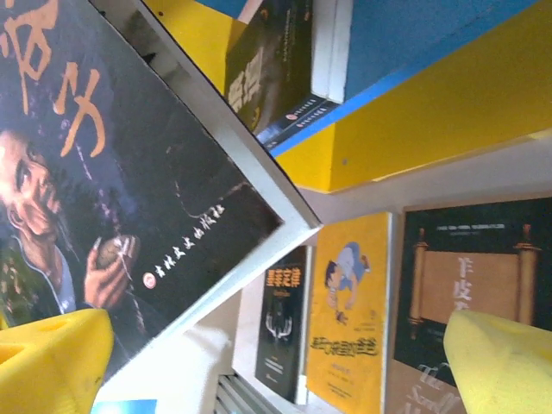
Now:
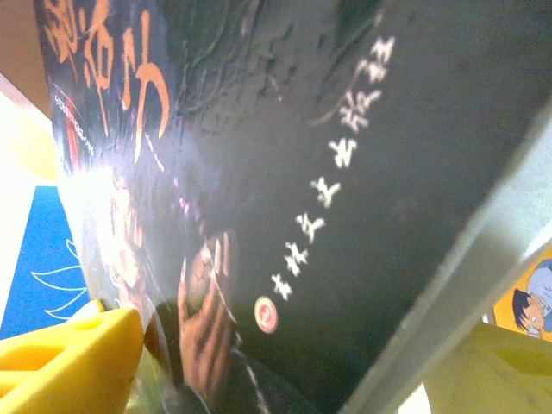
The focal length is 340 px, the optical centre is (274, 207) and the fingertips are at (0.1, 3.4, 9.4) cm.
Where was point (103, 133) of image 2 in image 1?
[21, 109]
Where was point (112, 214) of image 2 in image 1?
[19, 173]
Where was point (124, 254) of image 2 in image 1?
[31, 208]
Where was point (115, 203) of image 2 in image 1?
[26, 167]
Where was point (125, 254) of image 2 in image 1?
[33, 210]
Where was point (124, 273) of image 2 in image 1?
[29, 222]
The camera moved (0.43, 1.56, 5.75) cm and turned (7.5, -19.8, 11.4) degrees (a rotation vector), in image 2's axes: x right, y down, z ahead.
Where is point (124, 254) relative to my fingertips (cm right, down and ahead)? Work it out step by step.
In image 1: (31, 208)
Lens distortion: small
Corrected for the turn = (31, 208) rotated by (-7.5, 19.8, -11.4) degrees = (183, 280)
Shift in x = 183 - 124 = 59 px
Pixels from centre = 183 - 274 = -91 px
Depth = (focal length * move right - pixels from centre * move ahead) / shift = (340 * 0.43 - (-91) * 5.75) / 59 = (146.2 - (-523.25)) / 59 = 669.45 / 59 = 11.3 cm
Right of the camera = (x - centre x) * depth / focal length = (124 - 274) * 11.3 / 340 = -5.0 cm
Down from the camera = (y - centre y) * depth / focal length = (254 - 207) * 11.3 / 340 = 1.6 cm
From the fingertips = (right, down, depth) - fingertips = (-5.0, 1.6, 11.3) - (0.1, 3.4, 9.4) = (-5.1, -1.8, 1.9) cm
Between the fingers? no
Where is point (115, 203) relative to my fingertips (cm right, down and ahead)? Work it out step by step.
In image 1: (26, 167)
Lens distortion: small
Corrected for the turn = (26, 167) rotated by (-7.5, 19.8, -11.4) degrees = (175, 246)
Shift in x = 175 - 115 = 60 px
Pixels from centre = 175 - 274 = -99 px
Depth = (focal length * move right - pixels from centre * move ahead) / shift = (340 * 0.43 - (-99) * 5.75) / 60 = (146.2 - (-569.25)) / 60 = 715.45 / 60 = 11.9 cm
Right of the camera = (x - centre x) * depth / focal length = (115 - 274) * 11.9 / 340 = -5.6 cm
Down from the camera = (y - centre y) * depth / focal length = (203 - 207) * 11.9 / 340 = -0.1 cm
From the fingertips = (right, down, depth) - fingertips = (-5.6, -0.1, 11.9) - (0.1, 3.4, 9.4) = (-5.7, -3.5, 2.5) cm
Between the fingers? no
